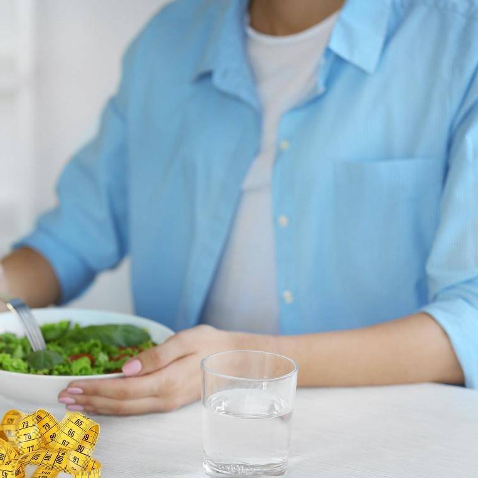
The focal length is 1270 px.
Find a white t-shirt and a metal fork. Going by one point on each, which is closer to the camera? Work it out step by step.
White t-shirt: pixel (254, 212), depth ≈ 146.9 cm
Metal fork: pixel (7, 300), depth ≈ 128.0 cm
Compare the depths: 128.0 < 146.9
Closer: metal fork
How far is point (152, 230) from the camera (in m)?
1.581
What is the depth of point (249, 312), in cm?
148.8
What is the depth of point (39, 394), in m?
1.115
